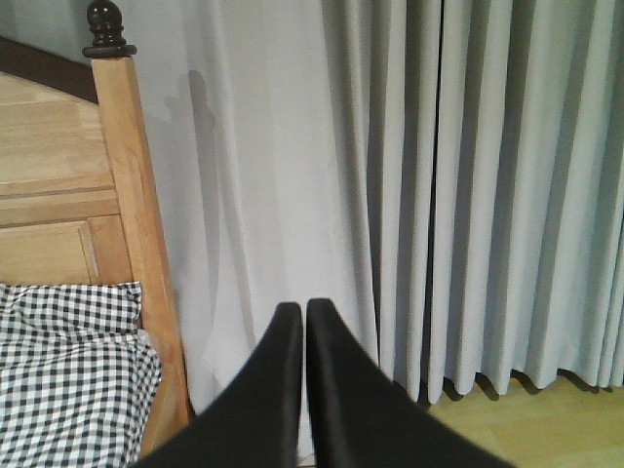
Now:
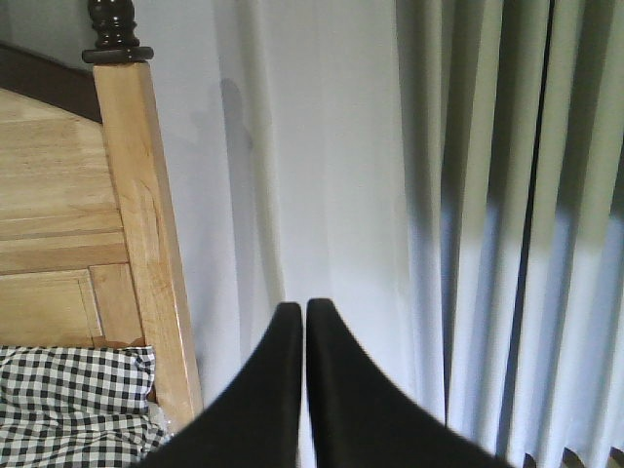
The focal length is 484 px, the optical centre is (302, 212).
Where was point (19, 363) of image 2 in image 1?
[33, 295]
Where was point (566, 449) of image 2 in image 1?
[478, 373]
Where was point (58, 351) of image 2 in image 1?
[62, 287]
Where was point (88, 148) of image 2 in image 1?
[86, 123]
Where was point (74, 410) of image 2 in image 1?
[79, 330]
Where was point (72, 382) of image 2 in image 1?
[76, 309]
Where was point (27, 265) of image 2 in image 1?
[37, 218]
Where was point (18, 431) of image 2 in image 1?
[37, 341]
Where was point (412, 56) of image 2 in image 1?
[340, 53]
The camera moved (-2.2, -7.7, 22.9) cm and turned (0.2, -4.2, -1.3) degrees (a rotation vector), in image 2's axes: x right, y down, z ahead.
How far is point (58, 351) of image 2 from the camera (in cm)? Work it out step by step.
In image 1: (62, 287)
Lens distortion: small
Without the rotation = (62, 287) rotated by (-0.2, 4.2, 1.3) degrees = (103, 281)
Parallax in y = 281 - 351 = -70 px
Pixels from centre = 281 - 212 = 69 px
Depth = (focal length * move down - pixels from centre * move ahead) / parallax = (484 * (-7.7) - 69 * 22.9) / (-70) = (-3726.8 - 1580.1) / (-70) = -5306.9 / (-70) = 75.8 cm
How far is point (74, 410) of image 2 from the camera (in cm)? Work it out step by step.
In image 1: (79, 330)
Lens distortion: small
Without the rotation = (79, 330) rotated by (-0.2, 4.2, 1.3) degrees = (118, 324)
Parallax in y = 324 - 410 = -86 px
Pixels from centre = 324 - 212 = 112 px
Depth = (focal length * move down - pixels from centre * move ahead) / parallax = (484 * (-7.7) - 112 * 22.9) / (-86) = (-3726.8 - 2564.8) / (-86) = -6291.6 / (-86) = 73.2 cm
